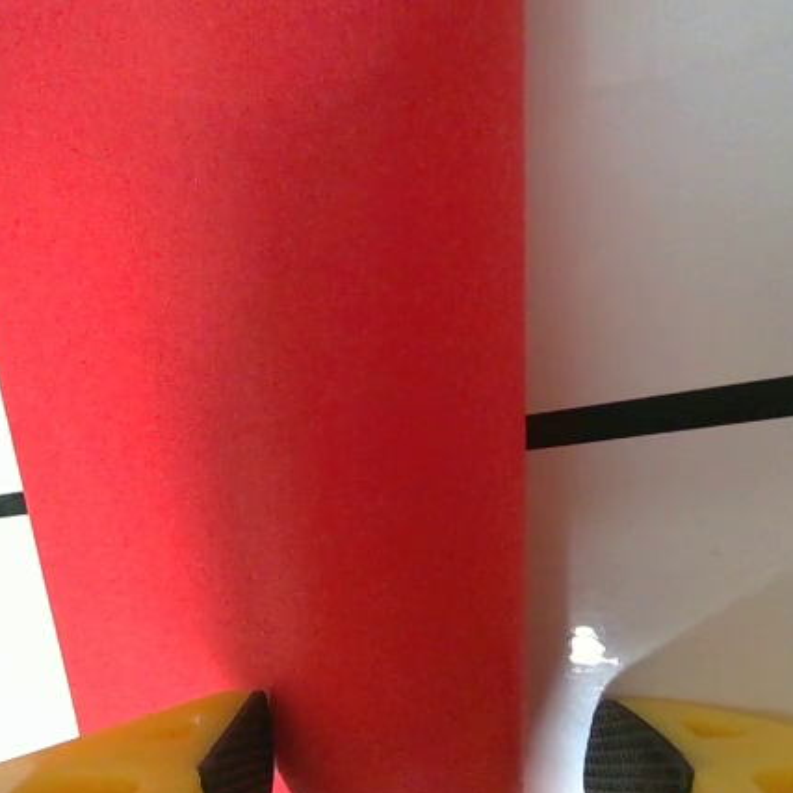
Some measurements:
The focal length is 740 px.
<question>In the gripper's own frame, what is the left/right and up/down move toward the red sheet located at column 244, row 212?</question>
<answer>Left: 23 millimetres; up: 59 millimetres</answer>
<question>how far ahead of the gripper tips is the red sheet located at column 244, row 212 along its axis</question>
<answer>20 millimetres</answer>
